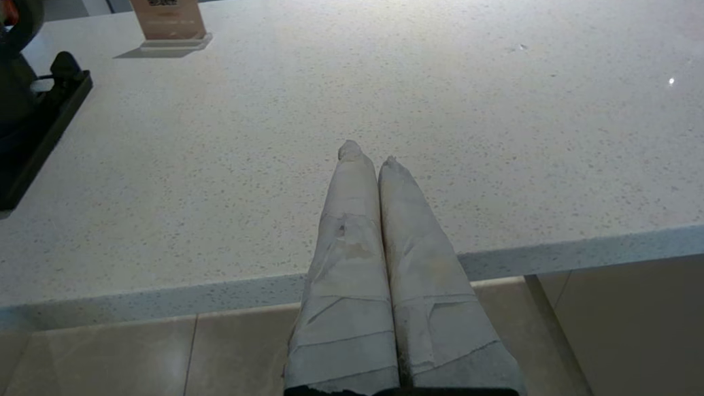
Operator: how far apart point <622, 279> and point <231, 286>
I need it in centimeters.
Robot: 81.2 centimeters
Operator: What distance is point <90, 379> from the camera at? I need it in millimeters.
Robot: 1197 millimeters
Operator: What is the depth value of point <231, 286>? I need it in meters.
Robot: 0.320 meters
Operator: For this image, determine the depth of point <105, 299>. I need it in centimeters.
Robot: 32.0 centimeters
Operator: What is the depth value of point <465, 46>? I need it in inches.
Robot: 21.7 inches
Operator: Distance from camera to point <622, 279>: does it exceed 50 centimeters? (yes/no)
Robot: yes
